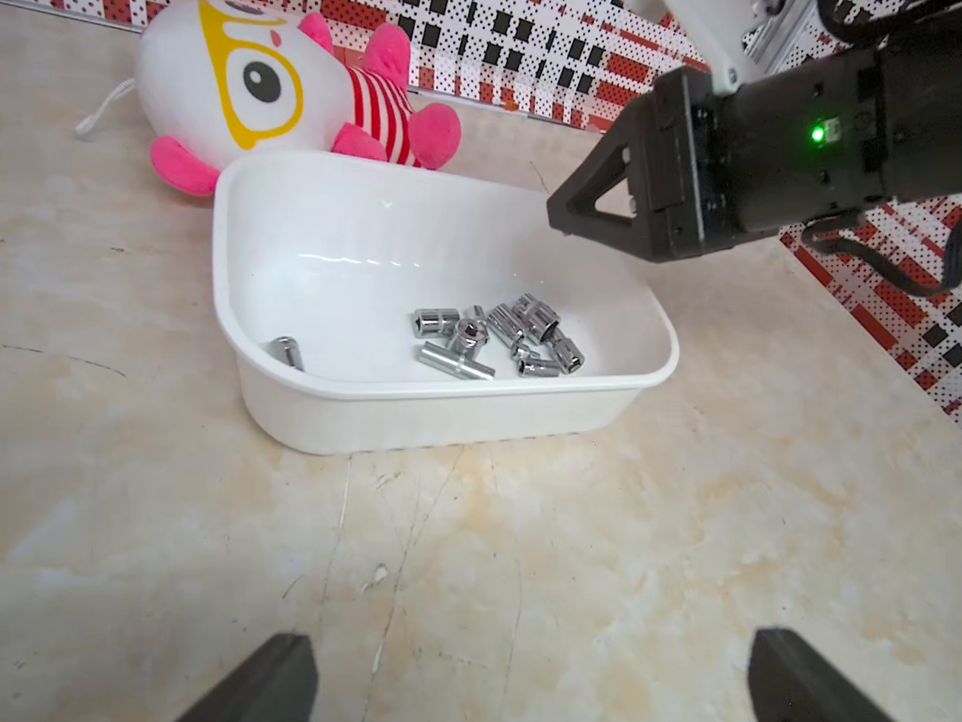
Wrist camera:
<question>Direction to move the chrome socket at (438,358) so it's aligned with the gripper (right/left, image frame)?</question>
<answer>right</answer>
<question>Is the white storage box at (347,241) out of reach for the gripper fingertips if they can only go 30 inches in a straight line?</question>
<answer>No</answer>
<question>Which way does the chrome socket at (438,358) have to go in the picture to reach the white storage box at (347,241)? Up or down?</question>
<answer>up</answer>
